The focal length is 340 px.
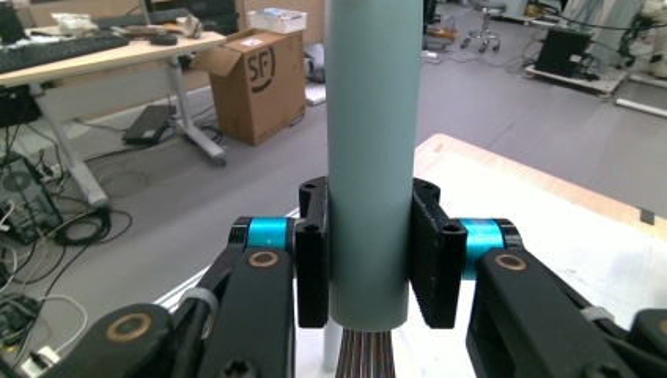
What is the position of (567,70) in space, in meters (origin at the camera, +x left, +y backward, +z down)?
(-1.965, -2.852, -1.001)

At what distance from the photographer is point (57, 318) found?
43.70 inches

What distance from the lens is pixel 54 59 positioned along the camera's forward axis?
3.708ft

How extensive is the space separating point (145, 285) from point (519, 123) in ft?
7.76

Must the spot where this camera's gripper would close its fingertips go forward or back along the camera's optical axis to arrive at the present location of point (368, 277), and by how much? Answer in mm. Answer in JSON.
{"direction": "back", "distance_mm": 21}

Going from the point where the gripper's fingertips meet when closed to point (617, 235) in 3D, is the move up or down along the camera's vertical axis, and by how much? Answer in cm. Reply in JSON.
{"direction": "down", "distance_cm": 7.5}

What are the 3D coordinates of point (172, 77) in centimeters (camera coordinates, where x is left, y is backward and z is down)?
(83.6, -175.8, -57.4)

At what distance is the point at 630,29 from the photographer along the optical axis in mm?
2854

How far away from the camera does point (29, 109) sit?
1.85m

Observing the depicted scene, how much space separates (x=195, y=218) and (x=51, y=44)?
0.81 metres

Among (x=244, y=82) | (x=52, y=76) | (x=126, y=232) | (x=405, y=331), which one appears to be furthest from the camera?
(x=244, y=82)

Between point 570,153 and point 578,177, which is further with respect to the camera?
point 570,153

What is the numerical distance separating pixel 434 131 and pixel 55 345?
2070 mm

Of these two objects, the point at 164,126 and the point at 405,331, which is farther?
the point at 164,126

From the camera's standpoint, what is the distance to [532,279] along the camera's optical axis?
0.211 feet

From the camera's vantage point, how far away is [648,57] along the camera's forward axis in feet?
10.77

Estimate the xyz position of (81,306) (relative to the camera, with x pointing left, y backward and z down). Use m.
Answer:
(0.858, -1.150, 0.398)

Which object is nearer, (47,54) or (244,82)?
(47,54)

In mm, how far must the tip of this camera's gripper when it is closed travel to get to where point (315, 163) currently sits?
1773

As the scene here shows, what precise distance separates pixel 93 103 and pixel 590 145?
2.78 m

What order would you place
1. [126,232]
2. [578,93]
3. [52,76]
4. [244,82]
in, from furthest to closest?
[578,93] → [244,82] → [126,232] → [52,76]

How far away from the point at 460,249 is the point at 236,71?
5.977 feet

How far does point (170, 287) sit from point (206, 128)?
3.841 ft

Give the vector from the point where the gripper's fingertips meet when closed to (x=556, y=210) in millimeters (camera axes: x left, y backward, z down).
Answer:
(-414, -533, 33)

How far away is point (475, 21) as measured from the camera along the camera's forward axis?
4.41m

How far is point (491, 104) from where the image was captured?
8.335 ft

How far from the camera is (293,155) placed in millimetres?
1932
